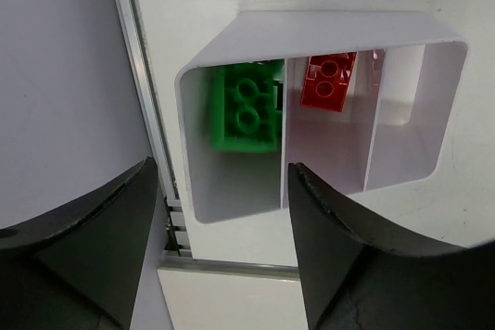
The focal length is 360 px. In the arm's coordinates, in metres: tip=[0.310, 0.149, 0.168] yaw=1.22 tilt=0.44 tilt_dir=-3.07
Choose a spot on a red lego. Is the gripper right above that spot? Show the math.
Red lego: pixel (328, 73)
Where the gripper would land: (252, 95)
Gap right in the picture ≈ 0.046 m
Gap up in the picture ≈ -0.003 m
Picture right, in the arm's axes = (cos(yaw), sin(yaw)) = (cos(1.22), sin(1.22)) = (0.344, 0.939)
Picture up, in the arm's axes = (-sin(yaw), cos(yaw)) = (-0.939, 0.344)
Move = gap right × picture right + gap up × picture up = 0.046 × (0.344, 0.939) + (-0.003) × (-0.939, 0.344) = (0.019, 0.042) m
Target = tip + move = (0.310, 0.149) + (0.019, 0.042) = (0.329, 0.191) m
Length of the move = √(0.019² + 0.042²) = 0.046 m
Lined up (within 0.02 m)? 0.046 ≥ 0.02, so no
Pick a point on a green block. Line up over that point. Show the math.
Green block: pixel (247, 121)
Where the gripper would land: (252, 95)
Gap right in the picture ≈ -0.003 m
Gap up in the picture ≈ -0.018 m
Picture right, in the arm's axes = (cos(yaw), sin(yaw)) = (cos(1.22), sin(1.22)) = (0.344, 0.939)
Picture up, in the arm's axes = (-sin(yaw), cos(yaw)) = (-0.939, 0.344)
Move = gap right × picture right + gap up × picture up = -0.003 × (0.344, 0.939) + (-0.018) × (-0.939, 0.344) = (0.016, -0.009) m
Target = tip + move = (0.310, 0.149) + (0.016, -0.009) = (0.326, 0.140) m
Length of the move = √(0.016² + (-0.009)²) = 0.018 m
Lined up to begin with (within 0.02 m)? 0.018 < 0.02, so yes
